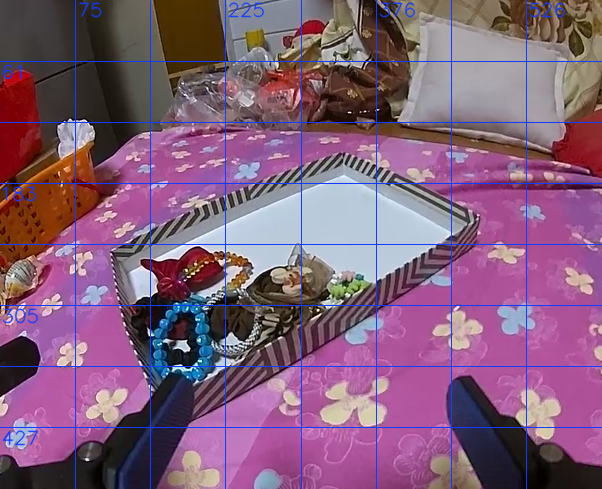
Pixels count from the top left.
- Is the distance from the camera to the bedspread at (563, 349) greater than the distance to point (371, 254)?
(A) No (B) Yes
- A
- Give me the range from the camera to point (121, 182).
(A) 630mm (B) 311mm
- A
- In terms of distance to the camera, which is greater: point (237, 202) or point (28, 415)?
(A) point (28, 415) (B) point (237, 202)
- B
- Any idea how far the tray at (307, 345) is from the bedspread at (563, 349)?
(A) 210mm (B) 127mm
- A
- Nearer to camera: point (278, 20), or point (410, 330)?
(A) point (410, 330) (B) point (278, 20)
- A
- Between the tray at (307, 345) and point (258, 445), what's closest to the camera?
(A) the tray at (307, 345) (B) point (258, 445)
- B
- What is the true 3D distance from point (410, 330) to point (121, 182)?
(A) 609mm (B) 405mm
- A
